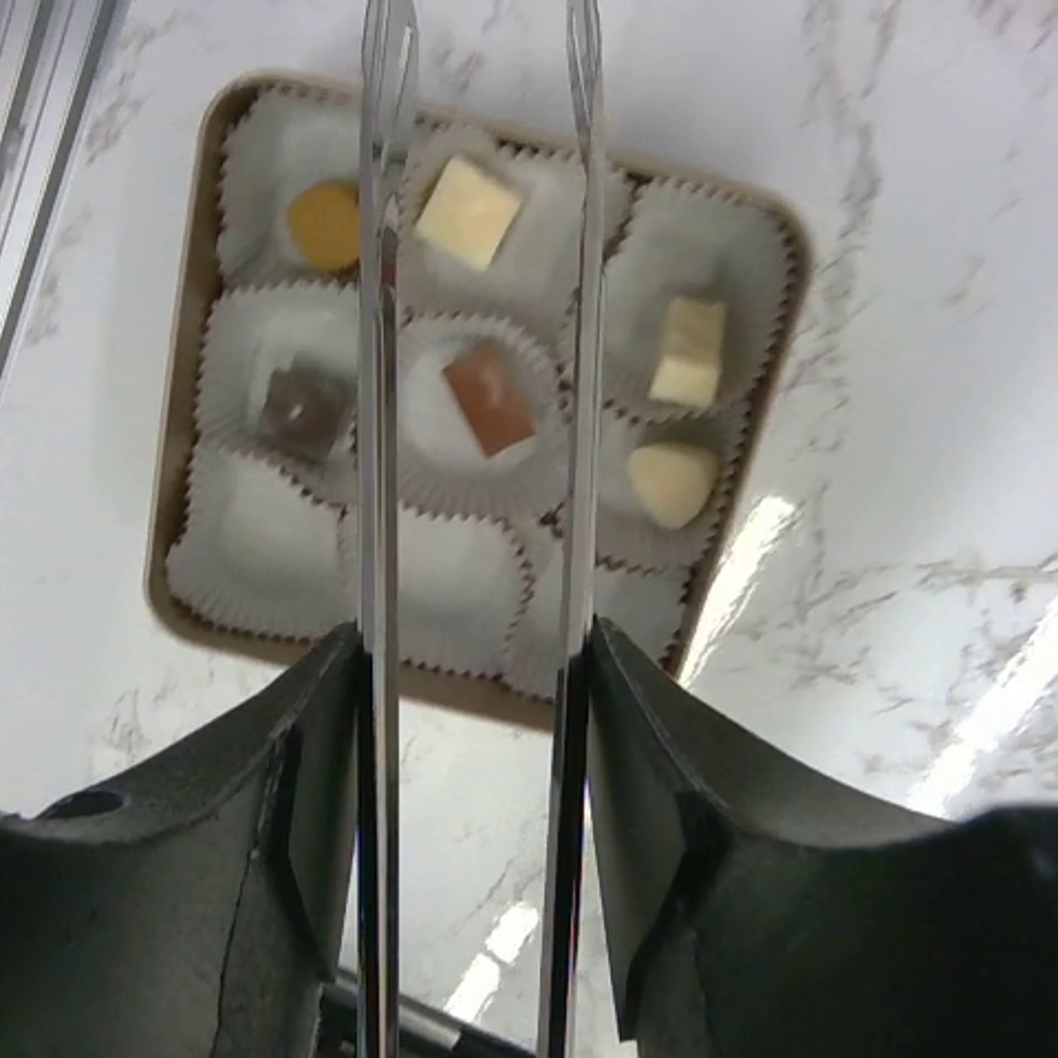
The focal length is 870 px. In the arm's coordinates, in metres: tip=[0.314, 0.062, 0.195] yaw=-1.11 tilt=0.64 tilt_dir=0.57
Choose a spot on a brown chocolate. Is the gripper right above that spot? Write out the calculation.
Brown chocolate: pixel (481, 380)
Where the gripper would land: (514, 474)
Gap right in the image ≈ -0.012 m
Gap up in the image ≈ 0.033 m
Image right, in the arm's axes = (cos(yaw), sin(yaw)) = (cos(-1.11), sin(-1.11)) = (0.445, -0.896)
Image up, in the arm's axes = (-sin(yaw), cos(yaw)) = (0.896, 0.445)
Move = gap right · image right + gap up · image up = -0.012 · (0.445, -0.896) + 0.033 · (0.896, 0.445) = (0.024, 0.025) m
Target = tip + move = (0.314, 0.062) + (0.024, 0.025) = (0.338, 0.087) m
Length of the move = √(0.024² + 0.025²) = 0.035 m
Lined up (within 0.02 m)? 0.035 ≥ 0.02, so no
